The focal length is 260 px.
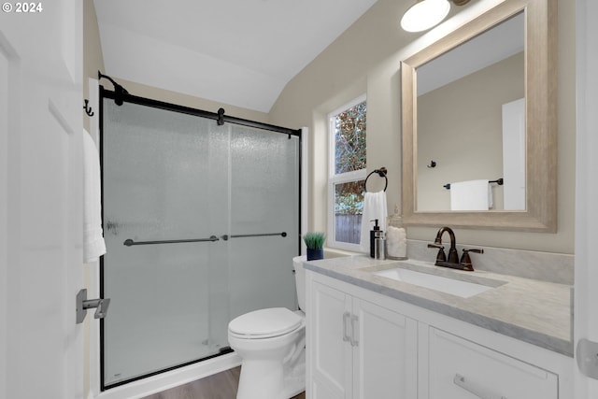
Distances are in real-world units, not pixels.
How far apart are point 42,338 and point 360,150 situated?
195cm

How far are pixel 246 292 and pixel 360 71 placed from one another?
1.93 metres

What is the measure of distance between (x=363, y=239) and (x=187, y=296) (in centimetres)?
134

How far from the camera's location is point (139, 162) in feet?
5.72

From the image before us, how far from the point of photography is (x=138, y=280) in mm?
1729

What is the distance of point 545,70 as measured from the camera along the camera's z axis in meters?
0.99

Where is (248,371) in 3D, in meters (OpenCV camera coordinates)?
(-0.30, 1.01, 1.51)

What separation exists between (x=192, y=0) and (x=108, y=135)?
106cm

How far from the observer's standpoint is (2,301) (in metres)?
0.28

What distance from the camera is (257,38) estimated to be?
6.91ft

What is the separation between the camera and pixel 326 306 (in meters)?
1.23

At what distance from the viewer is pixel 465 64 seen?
1.26 m

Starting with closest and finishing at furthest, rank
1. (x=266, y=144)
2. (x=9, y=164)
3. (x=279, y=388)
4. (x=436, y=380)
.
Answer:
1. (x=9, y=164)
2. (x=436, y=380)
3. (x=279, y=388)
4. (x=266, y=144)

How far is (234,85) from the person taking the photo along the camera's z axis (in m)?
2.67

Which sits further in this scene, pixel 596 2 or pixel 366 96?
pixel 366 96

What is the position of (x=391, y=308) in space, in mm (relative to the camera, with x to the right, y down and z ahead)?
(331, 389, 915)

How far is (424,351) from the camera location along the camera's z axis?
801 mm

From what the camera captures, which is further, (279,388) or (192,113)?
(192,113)

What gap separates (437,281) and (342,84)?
1.54 meters

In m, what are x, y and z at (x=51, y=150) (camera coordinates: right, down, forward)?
(-0.45, -0.09, 0.47)

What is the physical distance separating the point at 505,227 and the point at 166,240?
197cm

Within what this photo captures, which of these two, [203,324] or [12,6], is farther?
[203,324]

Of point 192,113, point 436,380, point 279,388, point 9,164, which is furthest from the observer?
point 192,113
